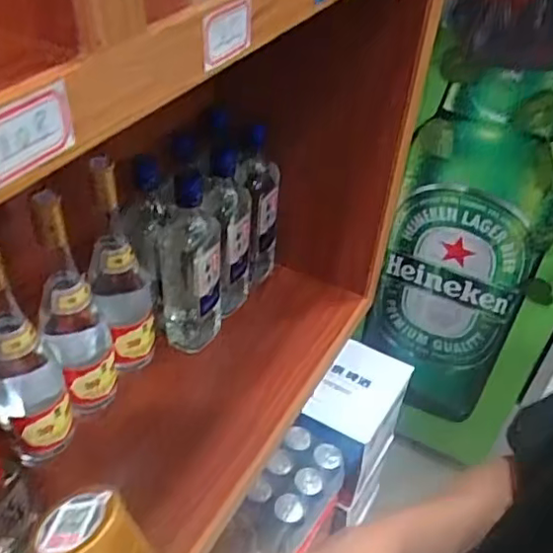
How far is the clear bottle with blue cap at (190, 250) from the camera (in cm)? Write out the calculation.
Opposite edges: (187, 171), (193, 354)
Physical span ≈ 22.0 cm
Span in pixels = √((193 - 187)² + (354 - 171)²) = 183 px
Focal length ≈ 610 px
Distance from the camera = focal length × physical span / span in pixels = 610 × 22.0 / 183 = 73.3 cm
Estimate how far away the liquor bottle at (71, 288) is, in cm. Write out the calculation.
Opposite edges: (32, 195), (109, 402)
Physical span ≈ 23.1 cm
Span in pixels = √((109 - 32)² + (402 - 195)²) = 221 px
Distance from the camera = focal length × physical span / span in pixels = 610 × 23.1 / 221 = 63.8 cm
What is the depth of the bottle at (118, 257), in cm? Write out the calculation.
Opposite edges: (89, 161), (153, 354)
Physical span ≈ 22.9 cm
Span in pixels = √((153 - 89)² + (354 - 161)²) = 203 px
Distance from the camera = focal length × physical span / span in pixels = 610 × 22.9 / 203 = 68.8 cm
